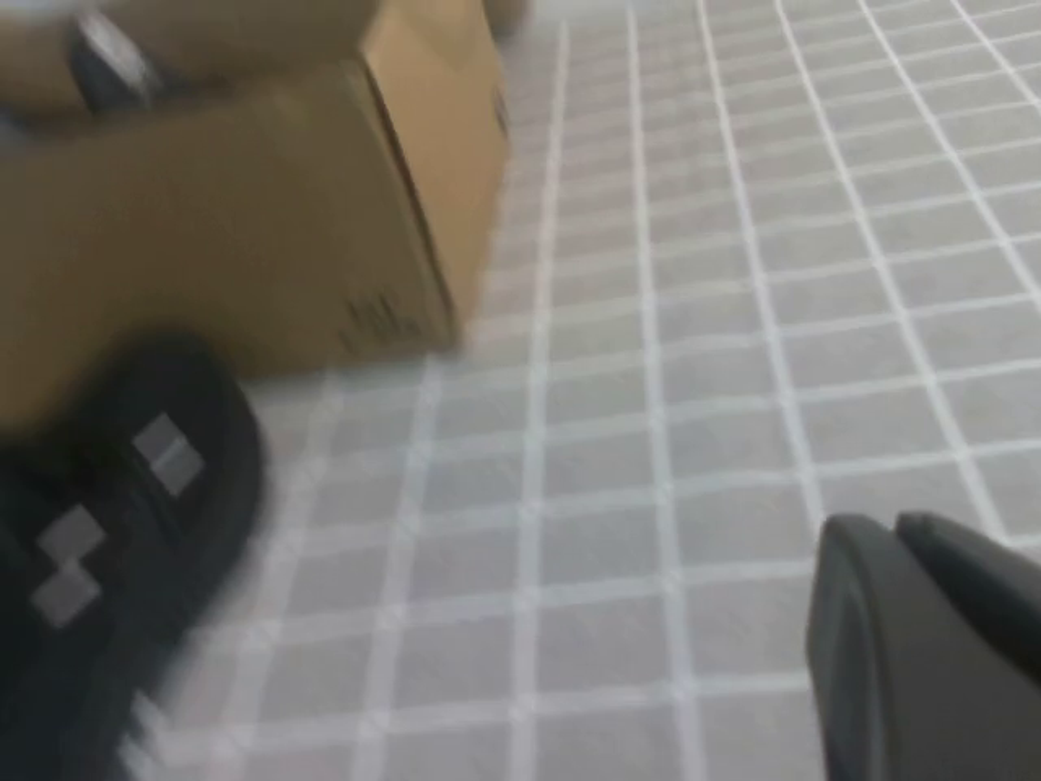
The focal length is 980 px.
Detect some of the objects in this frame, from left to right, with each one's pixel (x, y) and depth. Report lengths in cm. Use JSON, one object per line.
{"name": "black object", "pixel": [109, 70], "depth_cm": 50.4}
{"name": "brown cardboard box", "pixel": [334, 200], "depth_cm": 38.8}

